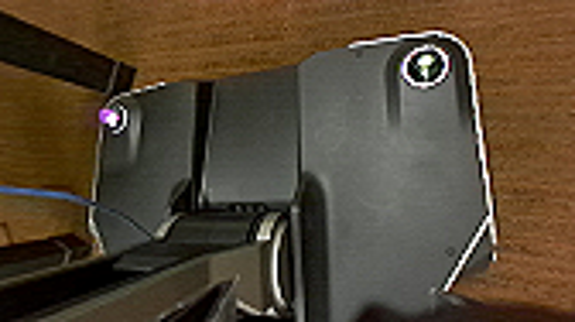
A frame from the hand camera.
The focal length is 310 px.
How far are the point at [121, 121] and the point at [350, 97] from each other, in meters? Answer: 0.423
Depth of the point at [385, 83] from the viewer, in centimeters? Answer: 42.0
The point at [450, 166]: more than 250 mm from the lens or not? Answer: yep
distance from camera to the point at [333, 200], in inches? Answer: 16.3
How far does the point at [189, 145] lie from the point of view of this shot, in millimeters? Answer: 523
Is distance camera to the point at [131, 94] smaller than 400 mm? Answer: nope
